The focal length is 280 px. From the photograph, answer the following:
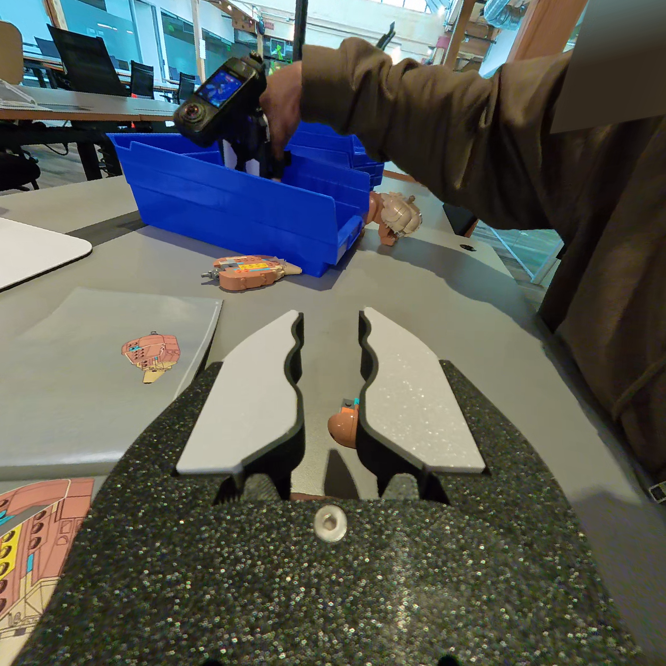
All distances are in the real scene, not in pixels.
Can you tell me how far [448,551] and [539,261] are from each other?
13.361ft

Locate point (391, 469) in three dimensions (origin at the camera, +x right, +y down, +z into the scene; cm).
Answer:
(1.5, 3.4, 6.9)

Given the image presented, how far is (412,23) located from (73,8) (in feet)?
18.535

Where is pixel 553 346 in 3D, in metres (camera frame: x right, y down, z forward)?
(0.269, 0.017, 0.341)

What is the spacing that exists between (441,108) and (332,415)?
0.408 meters

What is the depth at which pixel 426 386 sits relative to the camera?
0.083 m

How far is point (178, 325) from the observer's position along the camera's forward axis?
9.52 inches

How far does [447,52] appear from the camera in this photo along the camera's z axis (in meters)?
4.355

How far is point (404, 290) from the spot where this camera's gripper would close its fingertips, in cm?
26.5

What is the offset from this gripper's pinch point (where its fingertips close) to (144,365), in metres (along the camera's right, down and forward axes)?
(-0.126, 0.031, 0.043)

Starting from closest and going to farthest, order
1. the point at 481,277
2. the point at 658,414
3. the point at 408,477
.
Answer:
1. the point at 408,477
2. the point at 658,414
3. the point at 481,277

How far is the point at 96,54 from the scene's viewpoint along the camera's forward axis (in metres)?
2.141

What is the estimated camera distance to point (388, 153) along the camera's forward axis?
424 mm

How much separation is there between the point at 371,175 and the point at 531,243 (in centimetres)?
388.6

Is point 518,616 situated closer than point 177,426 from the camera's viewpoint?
Yes

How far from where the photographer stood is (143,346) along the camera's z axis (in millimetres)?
208

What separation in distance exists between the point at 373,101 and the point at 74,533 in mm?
494

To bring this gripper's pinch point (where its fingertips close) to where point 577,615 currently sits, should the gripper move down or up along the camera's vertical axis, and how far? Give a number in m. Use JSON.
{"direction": "down", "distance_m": 0.052}

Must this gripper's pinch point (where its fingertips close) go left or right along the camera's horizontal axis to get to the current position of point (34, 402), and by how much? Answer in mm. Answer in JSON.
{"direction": "left", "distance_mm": 157}

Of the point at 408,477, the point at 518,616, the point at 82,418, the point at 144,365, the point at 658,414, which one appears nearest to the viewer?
the point at 518,616

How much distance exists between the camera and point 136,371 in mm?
179

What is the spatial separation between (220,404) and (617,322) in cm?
33.7

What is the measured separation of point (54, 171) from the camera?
2.568 metres

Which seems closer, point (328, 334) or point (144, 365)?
point (144, 365)

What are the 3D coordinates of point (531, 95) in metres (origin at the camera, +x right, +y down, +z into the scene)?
(0.222, -0.265, 0.312)

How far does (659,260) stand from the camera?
22.8 cm

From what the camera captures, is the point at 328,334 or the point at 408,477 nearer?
the point at 408,477
